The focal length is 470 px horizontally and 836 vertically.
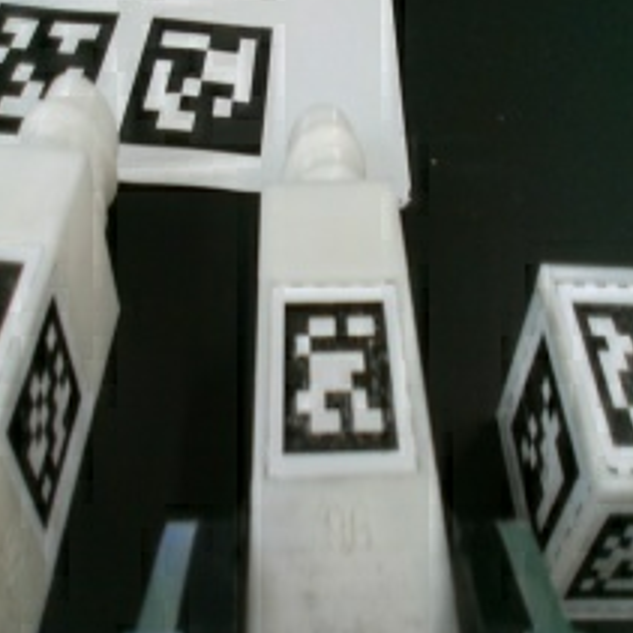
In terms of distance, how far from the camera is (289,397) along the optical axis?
0.073 meters

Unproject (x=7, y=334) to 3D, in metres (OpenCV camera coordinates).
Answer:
(-0.055, 0.002, 0.085)

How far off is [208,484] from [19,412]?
40mm

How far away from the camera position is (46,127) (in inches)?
4.55

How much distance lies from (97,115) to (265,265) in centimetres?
6.9

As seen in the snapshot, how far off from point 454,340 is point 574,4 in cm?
14.2

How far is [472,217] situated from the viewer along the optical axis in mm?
153

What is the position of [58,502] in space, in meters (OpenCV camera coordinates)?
(-0.054, 0.022, 0.100)

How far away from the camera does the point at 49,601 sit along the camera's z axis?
9.8cm

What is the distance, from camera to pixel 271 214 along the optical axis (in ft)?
0.296

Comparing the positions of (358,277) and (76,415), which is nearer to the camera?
(358,277)

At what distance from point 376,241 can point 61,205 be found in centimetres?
6.5

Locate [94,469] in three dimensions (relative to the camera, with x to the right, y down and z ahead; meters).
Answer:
(-0.052, 0.020, 0.110)

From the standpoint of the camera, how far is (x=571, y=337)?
9.4 cm

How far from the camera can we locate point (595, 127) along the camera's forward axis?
17.7cm

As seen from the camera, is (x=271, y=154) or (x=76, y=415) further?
(x=271, y=154)

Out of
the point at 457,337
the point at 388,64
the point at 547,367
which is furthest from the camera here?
the point at 388,64

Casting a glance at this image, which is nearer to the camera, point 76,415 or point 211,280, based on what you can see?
point 76,415

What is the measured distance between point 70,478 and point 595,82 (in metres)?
0.199

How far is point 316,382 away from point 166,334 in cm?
6.7

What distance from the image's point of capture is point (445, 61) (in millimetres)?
190

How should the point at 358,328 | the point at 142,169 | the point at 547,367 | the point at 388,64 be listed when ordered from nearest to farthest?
the point at 358,328
the point at 547,367
the point at 142,169
the point at 388,64

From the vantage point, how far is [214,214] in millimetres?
147
